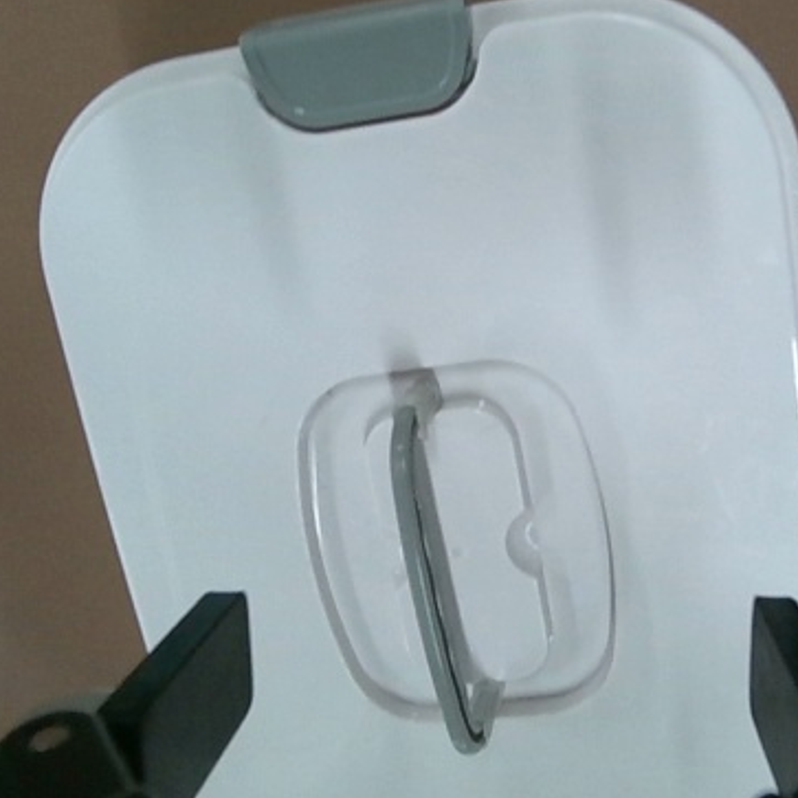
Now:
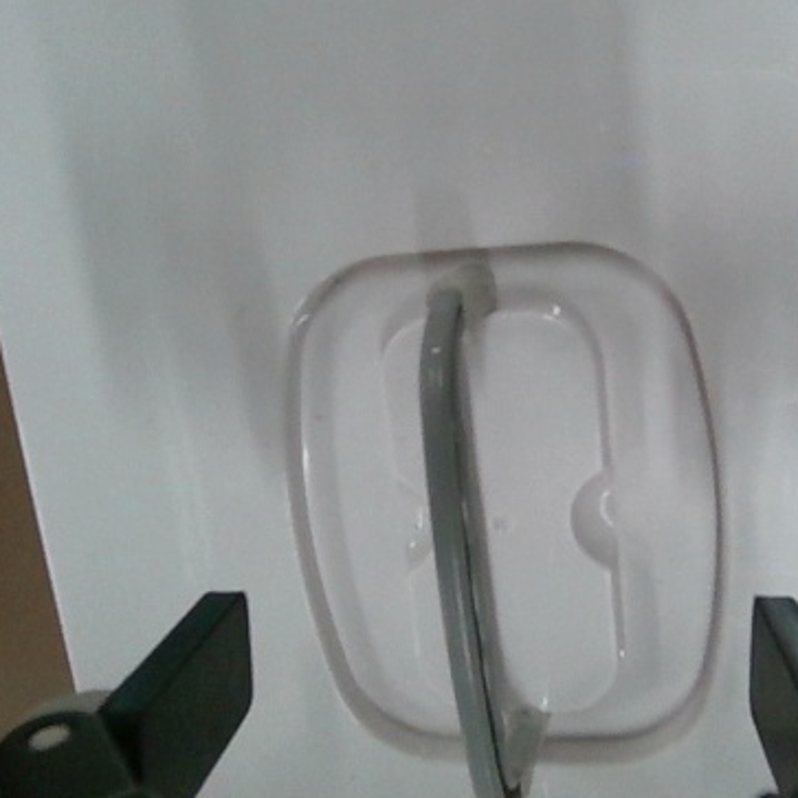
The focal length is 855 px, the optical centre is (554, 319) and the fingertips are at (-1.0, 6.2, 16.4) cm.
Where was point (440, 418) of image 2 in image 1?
[404, 488]
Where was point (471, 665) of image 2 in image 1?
[438, 650]
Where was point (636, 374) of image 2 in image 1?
[542, 445]
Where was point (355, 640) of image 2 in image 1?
[361, 642]
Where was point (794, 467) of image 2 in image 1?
[654, 501]
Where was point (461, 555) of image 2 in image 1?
[425, 575]
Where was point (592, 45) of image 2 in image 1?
[491, 231]
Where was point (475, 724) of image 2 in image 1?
[444, 690]
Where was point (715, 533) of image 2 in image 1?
[607, 549]
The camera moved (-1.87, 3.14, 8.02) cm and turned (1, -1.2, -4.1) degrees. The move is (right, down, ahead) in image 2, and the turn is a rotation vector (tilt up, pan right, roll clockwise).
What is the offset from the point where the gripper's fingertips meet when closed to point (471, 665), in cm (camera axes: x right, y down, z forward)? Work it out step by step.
In image 1: (438, 650)
Lens distortion: small
Without the rotation = (438, 650) rotated by (-1, 1.2, 4.1) degrees = (431, 658)
Shift in x = 431 − 471 = -40 px
Pixels from centre = 431 − 554 = -123 px
Depth = (focal length × move right − pixels from centre × move ahead) ÷ shift = (855 × (-1.87) − (-123) × 8.02) ÷ (-40) = (-1598.85 − (-986.46)) ÷ (-40) = -612.39 ÷ (-40) = 15.3 cm
Right of the camera = (x − centre x) × depth ÷ focal length = (471 − 554) × 15.3 ÷ 855 = -1.5 cm
Down from the camera = (y − centre y) × depth ÷ focal length = (665 − 319) × 15.3 ÷ 855 = 6.2 cm
Offset = (right, down, depth) − fingertips = (-1.5, 6.2, 15.3) − (-1.0, 6.2, 16.4) = (-0.5, 0.0, -1.1) cm
Is that point where the fingertips would close? yes
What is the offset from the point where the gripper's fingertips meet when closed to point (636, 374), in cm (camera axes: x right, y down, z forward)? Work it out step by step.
In image 1: (542, 445)
Lens distortion: small
Without the rotation = (542, 445) rotated by (-1, 1.2, 4.1) degrees = (550, 460)
Shift in x = 550 − 636 = -86 px
Pixels from centre = 550 − 554 = -4 px
Depth = (focal length × move right − pixels from centre × move ahead) ÷ shift = (855 × (-1.87) − (-4) × 8.02) ÷ (-86) = (-1598.85 − (-32.08)) ÷ (-86) = -1566.77 ÷ (-86) = 18.2 cm
Right of the camera = (x − centre x) × depth ÷ focal length = (636 − 554) × 18.2 ÷ 855 = 1.7 cm
Down from the camera = (y − centre y) × depth ÷ focal length = (374 − 319) × 18.2 ÷ 855 = 1.2 cm
Offset = (right, down, depth) − fingertips = (1.7, 1.2, 18.2) − (-1.0, 6.2, 16.4) = (2.7, -5.0, 1.8) cm
Is that point where the fingertips would close? no
